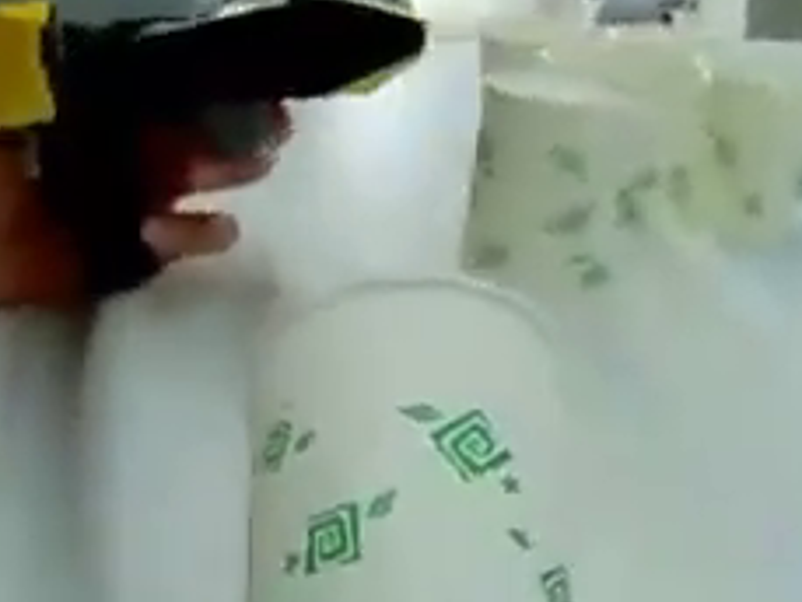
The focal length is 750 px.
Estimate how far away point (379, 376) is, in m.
0.127
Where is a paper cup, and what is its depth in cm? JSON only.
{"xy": [408, 547], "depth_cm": 10.5}
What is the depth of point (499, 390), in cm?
12.8
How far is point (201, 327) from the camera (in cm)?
27.9
